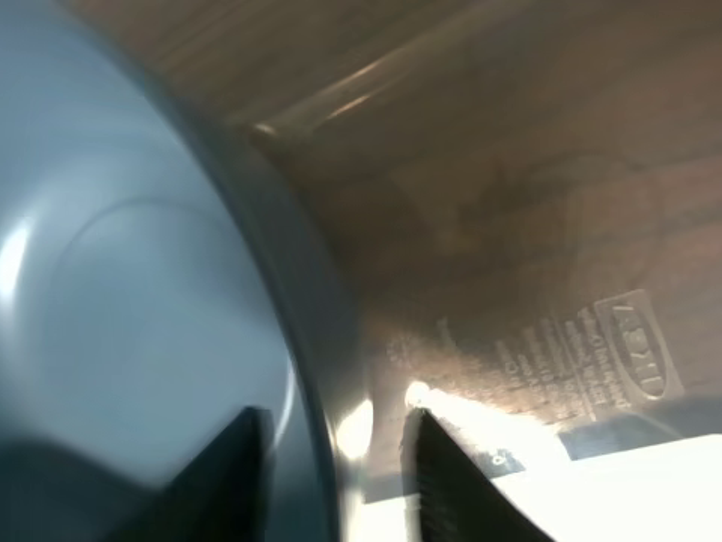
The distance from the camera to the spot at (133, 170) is 5.4 in.
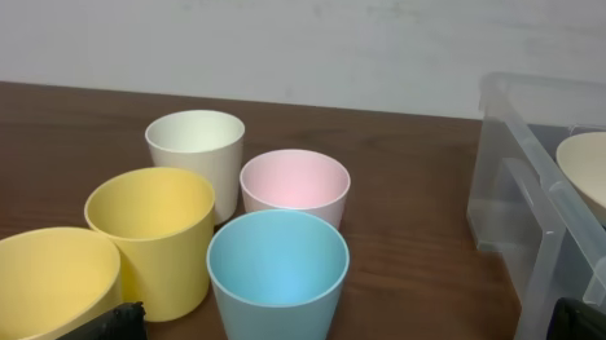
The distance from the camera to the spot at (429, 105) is 23.4 in.
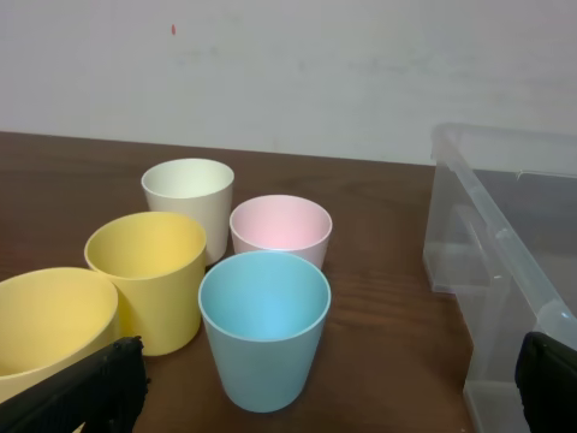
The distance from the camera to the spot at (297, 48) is 20.7 in.
